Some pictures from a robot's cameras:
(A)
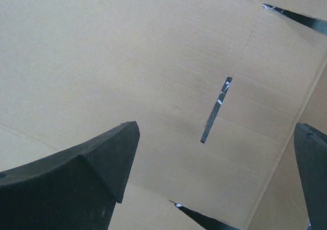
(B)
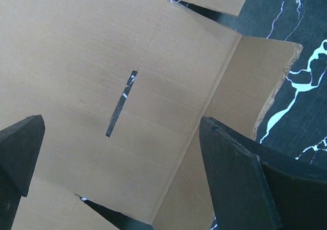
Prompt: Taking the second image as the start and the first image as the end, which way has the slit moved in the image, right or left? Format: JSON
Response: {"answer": "right"}

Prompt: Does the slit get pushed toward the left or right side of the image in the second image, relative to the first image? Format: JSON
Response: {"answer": "left"}

